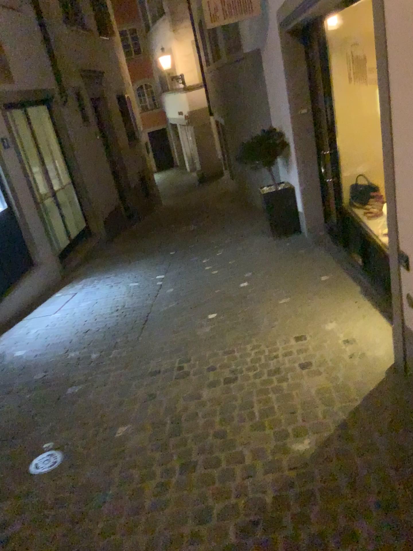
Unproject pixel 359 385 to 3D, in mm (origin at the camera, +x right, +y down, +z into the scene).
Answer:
(867, 653, 2580)

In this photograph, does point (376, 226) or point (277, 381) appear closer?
point (277, 381)

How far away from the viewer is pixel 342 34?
423 cm

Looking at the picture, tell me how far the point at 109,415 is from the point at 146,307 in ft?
6.49

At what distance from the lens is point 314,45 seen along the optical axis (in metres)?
4.39

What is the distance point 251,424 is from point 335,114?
3.34 meters

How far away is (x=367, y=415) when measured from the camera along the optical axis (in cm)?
230

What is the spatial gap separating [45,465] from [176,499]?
867 millimetres

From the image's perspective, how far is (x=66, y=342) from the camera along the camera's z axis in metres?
4.25

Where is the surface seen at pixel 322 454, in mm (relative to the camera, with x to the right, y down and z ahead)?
(542, 854, 2117)

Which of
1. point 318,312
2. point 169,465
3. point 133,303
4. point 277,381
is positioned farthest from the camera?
point 133,303

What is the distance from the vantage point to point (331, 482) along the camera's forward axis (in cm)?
195

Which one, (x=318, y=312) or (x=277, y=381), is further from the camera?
(x=318, y=312)

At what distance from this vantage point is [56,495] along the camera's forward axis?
2.27 meters

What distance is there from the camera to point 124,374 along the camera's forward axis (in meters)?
3.40

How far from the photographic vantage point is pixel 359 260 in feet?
13.3

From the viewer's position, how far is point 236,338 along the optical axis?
141 inches

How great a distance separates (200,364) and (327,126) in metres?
2.81

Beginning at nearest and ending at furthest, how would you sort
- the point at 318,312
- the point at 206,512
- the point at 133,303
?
the point at 206,512 → the point at 318,312 → the point at 133,303

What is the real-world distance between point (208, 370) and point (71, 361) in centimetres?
130

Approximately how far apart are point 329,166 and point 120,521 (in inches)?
155

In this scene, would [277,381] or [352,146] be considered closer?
[277,381]

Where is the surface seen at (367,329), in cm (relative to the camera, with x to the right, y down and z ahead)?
(115, 42, 325)
